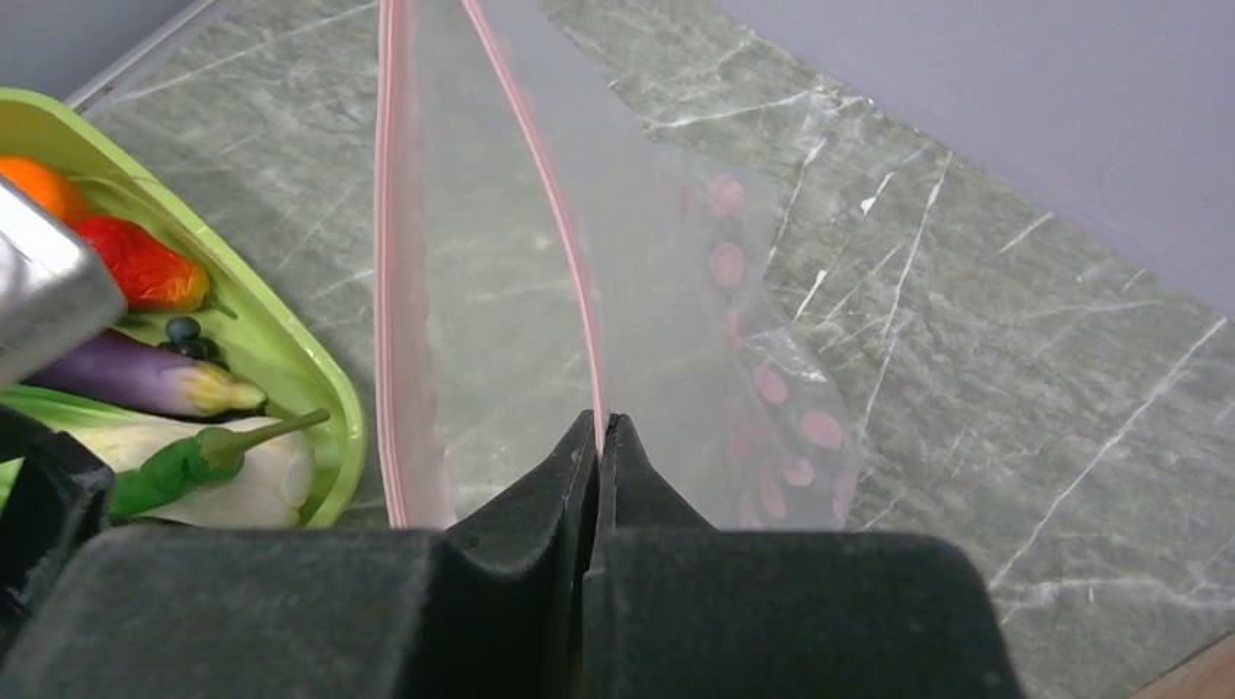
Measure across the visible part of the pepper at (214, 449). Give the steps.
Actual size: about 2.4 cm
Edges: (206, 429), (226, 479)
Size in the image = sqrt((226 - 206)^2 + (479 - 429)^2) = 54 px
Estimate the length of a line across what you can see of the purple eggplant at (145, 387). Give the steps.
Actual size: about 3.5 cm
Edges: (140, 410), (155, 347)
Size in the image = sqrt((155 - 140)^2 + (410 - 347)^2) = 65 px
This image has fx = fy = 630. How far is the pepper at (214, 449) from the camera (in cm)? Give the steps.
Distance from the camera = focal length * actual size / size in the image = 630 * 2.4 / 54 = 28.0 cm
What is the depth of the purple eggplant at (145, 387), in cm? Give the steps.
Distance from the camera = focal length * actual size / size in the image = 630 * 3.5 / 65 = 33.9 cm
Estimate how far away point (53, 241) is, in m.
0.15
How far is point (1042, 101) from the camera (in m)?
0.45
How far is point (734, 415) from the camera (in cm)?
42.1
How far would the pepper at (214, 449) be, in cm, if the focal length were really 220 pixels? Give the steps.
Distance from the camera = focal length * actual size / size in the image = 220 * 2.4 / 54 = 9.8 cm
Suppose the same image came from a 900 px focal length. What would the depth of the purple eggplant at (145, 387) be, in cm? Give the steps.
Distance from the camera = focal length * actual size / size in the image = 900 * 3.5 / 65 = 48.5 cm
